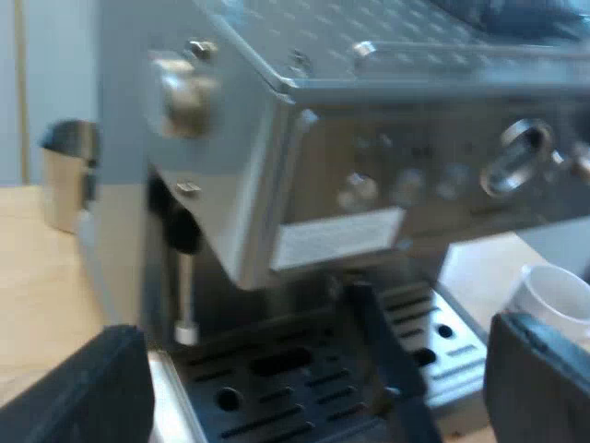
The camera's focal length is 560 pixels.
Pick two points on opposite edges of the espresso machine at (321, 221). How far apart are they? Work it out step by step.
True span ~ 39.0 cm
Endpoints: (83, 221), (559, 221)
Span in pixels = 559 - 83 = 476 px
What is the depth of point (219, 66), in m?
0.240
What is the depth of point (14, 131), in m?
0.944
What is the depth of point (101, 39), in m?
0.386
